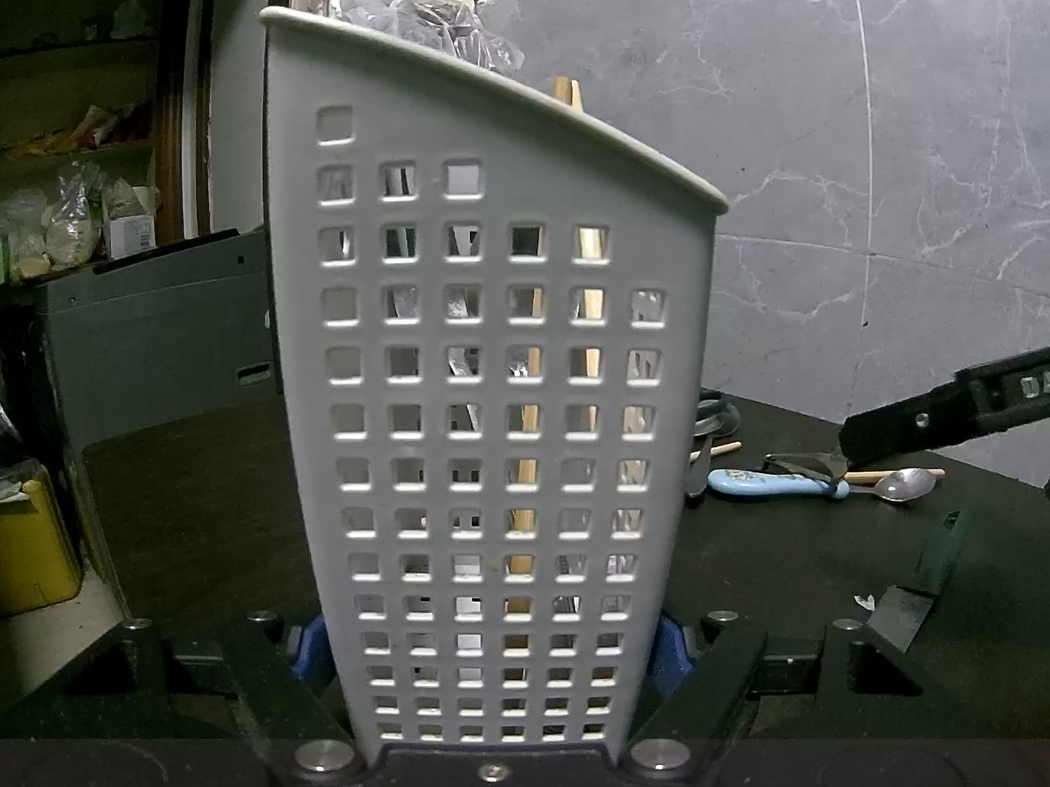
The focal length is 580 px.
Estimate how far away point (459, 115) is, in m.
0.061
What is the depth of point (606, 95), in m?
0.478
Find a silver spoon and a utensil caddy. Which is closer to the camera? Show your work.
Silver spoon: at (905, 485), depth: about 26.6 cm
Utensil caddy: at (495, 415), depth: about 7.5 cm
Comparison: 7.5 < 26.6
Answer: utensil caddy
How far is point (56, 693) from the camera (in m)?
0.058
